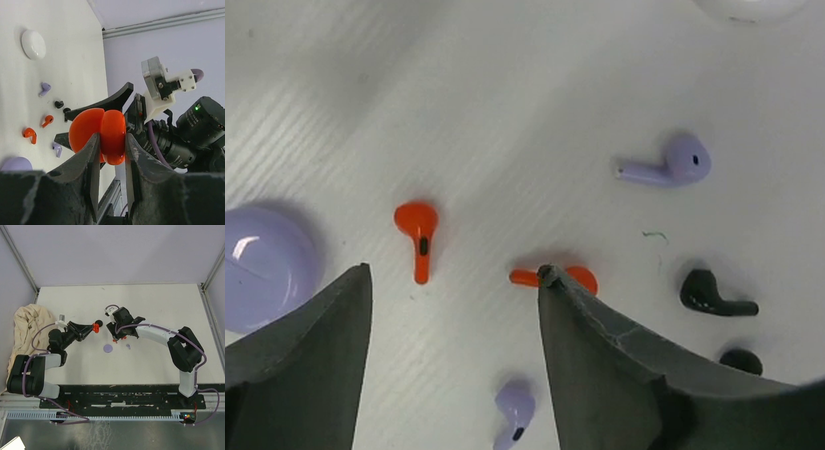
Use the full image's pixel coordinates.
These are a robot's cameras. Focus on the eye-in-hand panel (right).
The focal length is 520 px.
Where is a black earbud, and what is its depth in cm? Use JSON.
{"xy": [713, 294], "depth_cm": 19.2}
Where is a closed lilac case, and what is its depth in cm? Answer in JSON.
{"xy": [249, 268], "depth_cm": 18.5}
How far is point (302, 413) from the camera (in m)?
0.081
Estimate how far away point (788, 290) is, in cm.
20.1
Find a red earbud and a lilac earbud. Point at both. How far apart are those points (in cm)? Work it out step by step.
Red earbud: pixel (418, 237), depth ≈ 18.9 cm
Lilac earbud: pixel (512, 414), depth ≈ 20.7 cm
Offset across the image ≈ 8.1 cm
Depth offset = 20.7 − 18.9 = 1.8 cm
Distance = √(offset across the image² + depth offset²) = √(8.1² + 1.8²) = 8.3 cm
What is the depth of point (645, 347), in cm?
8.7
